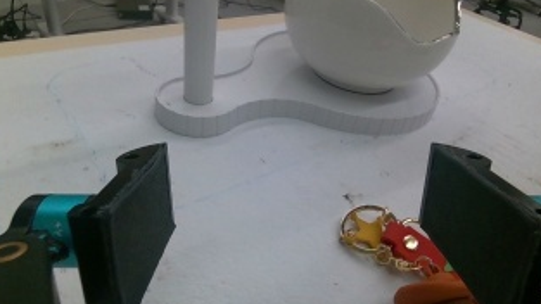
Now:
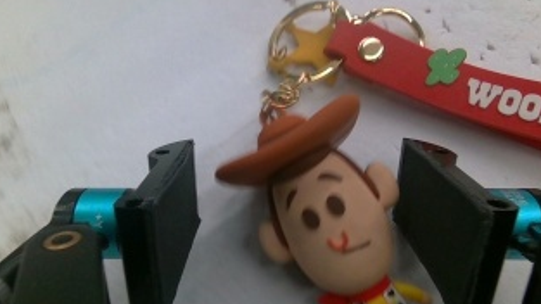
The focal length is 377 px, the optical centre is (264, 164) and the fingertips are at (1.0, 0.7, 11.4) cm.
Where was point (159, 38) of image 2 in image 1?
[262, 204]
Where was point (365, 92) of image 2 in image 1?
[403, 269]
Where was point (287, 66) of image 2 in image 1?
[353, 241]
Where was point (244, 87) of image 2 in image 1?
[323, 248]
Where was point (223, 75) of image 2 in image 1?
[309, 237]
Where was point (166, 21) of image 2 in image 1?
[266, 194]
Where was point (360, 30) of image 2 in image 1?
[403, 229]
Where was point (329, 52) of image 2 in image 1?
[385, 240]
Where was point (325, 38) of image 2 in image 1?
[376, 228]
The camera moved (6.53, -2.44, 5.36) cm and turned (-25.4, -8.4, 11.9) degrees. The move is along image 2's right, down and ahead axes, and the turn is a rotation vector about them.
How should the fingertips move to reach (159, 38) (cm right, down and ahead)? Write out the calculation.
Match in image 1: (262, 204)
Lens distortion: small
With the camera's turn undone = (262, 204) rotated by (25.4, 8.4, -11.9) degrees = (310, 25)
Shift in x = 310 - 159 = 151 px
Pixels from centre = 310 - 264 = 46 px
Depth = (focal length · move right - pixels from centre · move ahead) / shift = (377 · 6.53 - 46 · 5.36) / 151 = (2461.81 - 246.56) / 151 = 2215.25 / 151 = 14.7 cm
Right of the camera = (x - centre x) · depth / focal length = (159 - 264) · 14.7 / 377 = -4.1 cm
Down from the camera = (y - centre y) · depth / focal length = (38 - 164) · 14.7 / 377 = -4.9 cm
Offset = (right, down, depth) - fingertips = (-4.1, -4.9, 14.7) - (1.0, 0.7, 11.4) = (-5.1, -5.6, 3.3) cm
Between the fingers? no
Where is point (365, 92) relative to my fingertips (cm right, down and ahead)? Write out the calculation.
Match in image 1: (403, 269)
Lens distortion: small
With the camera's turn undone = (403, 269) rotated by (25.4, 8.4, -11.9) degrees = (471, 62)
Shift in x = 471 - 365 = 106 px
Pixels from centre = 471 - 264 = 207 px
Depth = (focal length · move right - pixels from centre · move ahead) / shift = (377 · 6.53 - 207 · 5.36) / 106 = (2461.81 - 1109.52) / 106 = 1352.29 / 106 = 12.8 cm
Right of the camera = (x - centre x) · depth / focal length = (365 - 264) · 12.8 / 377 = 3.4 cm
Down from the camera = (y - centre y) · depth / focal length = (92 - 164) · 12.8 / 377 = -2.4 cm
Offset = (right, down, depth) - fingertips = (3.4, -2.4, 12.8) - (1.0, 0.7, 11.4) = (2.4, -3.1, 1.4) cm
Between the fingers? no
